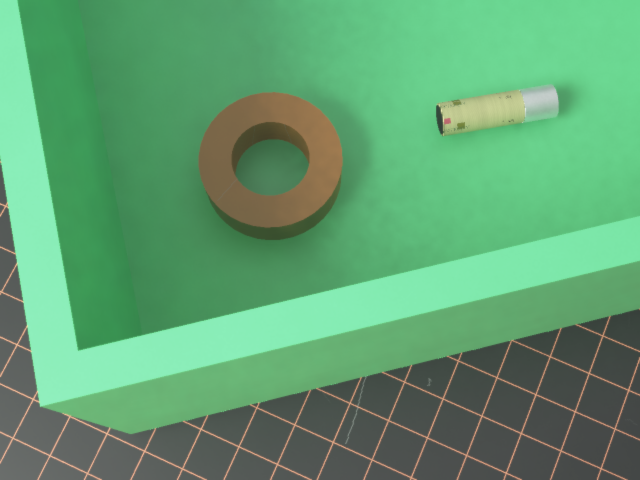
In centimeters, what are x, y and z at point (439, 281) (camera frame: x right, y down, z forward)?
(3.4, 1.2, 25.5)

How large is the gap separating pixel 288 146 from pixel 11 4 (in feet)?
0.47

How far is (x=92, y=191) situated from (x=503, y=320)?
0.15 metres

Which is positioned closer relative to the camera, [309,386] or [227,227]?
[309,386]

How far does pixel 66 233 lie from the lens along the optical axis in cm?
27.1

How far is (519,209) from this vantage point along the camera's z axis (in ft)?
1.26

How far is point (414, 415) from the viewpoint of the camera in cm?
36.5

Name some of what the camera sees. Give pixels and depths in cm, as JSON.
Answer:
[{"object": "battery", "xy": [497, 110], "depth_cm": 38.1}]

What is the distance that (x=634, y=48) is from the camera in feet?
1.32

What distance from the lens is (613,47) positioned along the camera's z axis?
1.323 feet

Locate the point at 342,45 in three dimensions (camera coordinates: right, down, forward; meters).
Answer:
(0.010, -0.087, 0.404)

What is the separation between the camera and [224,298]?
14.70 inches

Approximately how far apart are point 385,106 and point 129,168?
114 mm

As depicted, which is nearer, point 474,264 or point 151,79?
point 474,264

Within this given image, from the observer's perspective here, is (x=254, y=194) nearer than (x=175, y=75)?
Yes

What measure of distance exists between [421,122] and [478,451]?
0.14 metres

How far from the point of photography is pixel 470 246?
0.38 meters

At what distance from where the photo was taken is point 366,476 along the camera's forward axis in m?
0.36
